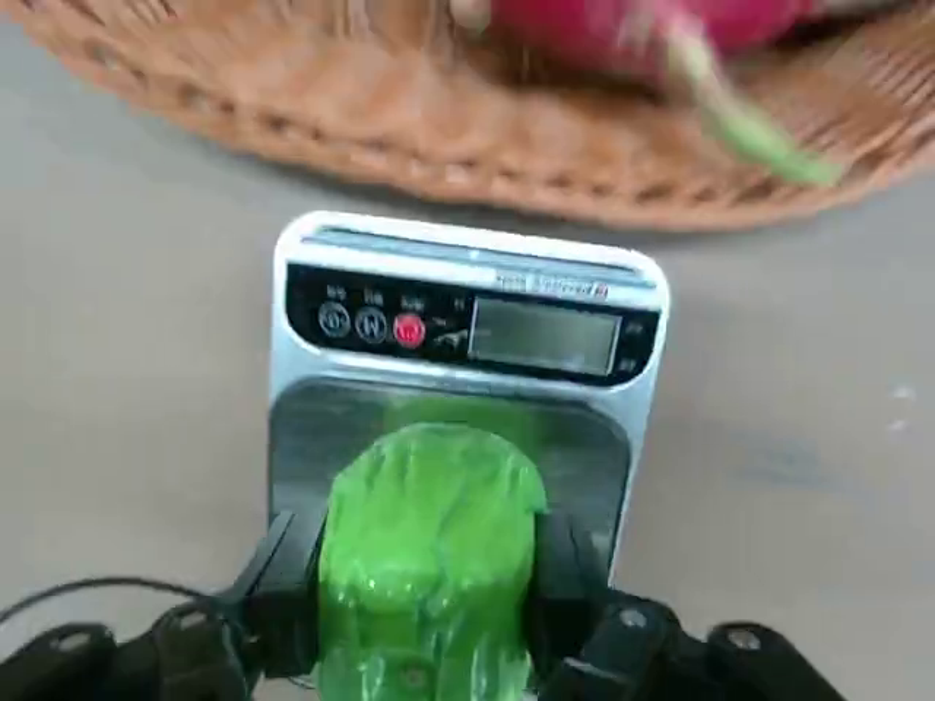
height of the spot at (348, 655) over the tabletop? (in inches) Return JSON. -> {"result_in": 5.3}
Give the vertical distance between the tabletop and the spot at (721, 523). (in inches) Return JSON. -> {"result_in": 0.0}
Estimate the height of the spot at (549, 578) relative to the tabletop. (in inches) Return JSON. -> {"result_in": 5.1}
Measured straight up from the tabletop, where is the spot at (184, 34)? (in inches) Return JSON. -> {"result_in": 1.5}
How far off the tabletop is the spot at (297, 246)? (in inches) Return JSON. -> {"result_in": 0.7}
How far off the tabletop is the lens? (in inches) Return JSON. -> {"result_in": 8.9}
